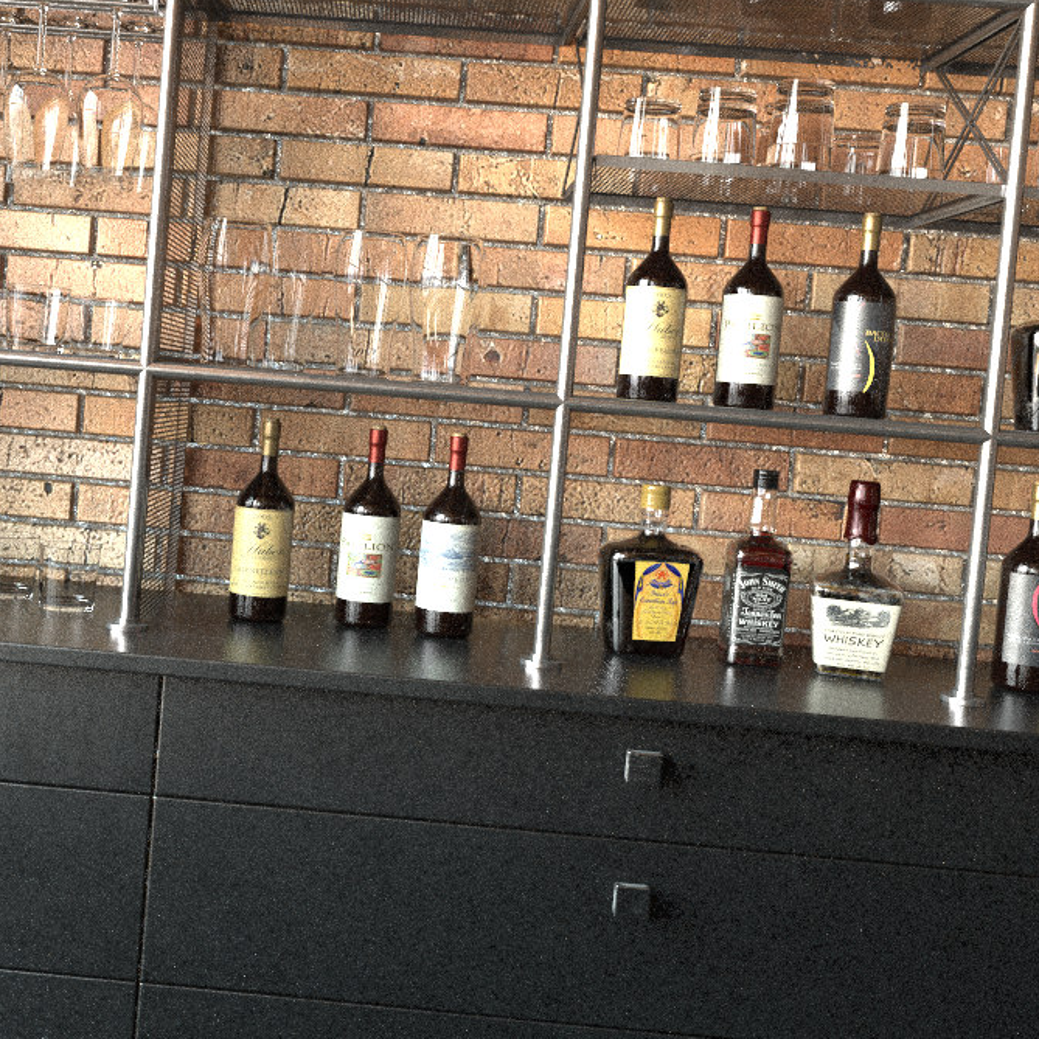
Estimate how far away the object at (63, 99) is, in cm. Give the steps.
Edges: (79, 18), (70, 184)
Physical size ~ 25.2 cm
Apparent size = sqrt((79 - 70)**2 + (184 - 18)**2) = 166 px
Focal length ~ 1380 px
Distance = focal length * physical size / apparent size = 1380 * 25.2 / 166 = 209.5 cm
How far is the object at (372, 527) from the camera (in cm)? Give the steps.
Edges: (380, 427), (360, 627)
Physical size ~ 29.9 cm
Apparent size = sqrt((380 - 360)**2 + (627 - 427)**2) = 201 px
Distance = focal length * physical size / apparent size = 1380 * 29.9 / 201 = 205.3 cm
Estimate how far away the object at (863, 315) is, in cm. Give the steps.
Edges: (874, 212), (854, 416)
Physical size ~ 29.5 cm
Apparent size = sqrt((874 - 854)**2 + (416 - 212)**2) = 205 px
Distance = focal length * physical size / apparent size = 1380 * 29.5 / 205 = 198.6 cm
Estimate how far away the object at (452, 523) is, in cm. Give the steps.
Edges: (458, 434), (443, 637)
Physical size ~ 30.0 cm
Apparent size = sqrt((458 - 443)**2 + (637 - 434)**2) = 204 px
Distance = focal length * physical size / apparent size = 1380 * 30.0 / 204 = 202.9 cm
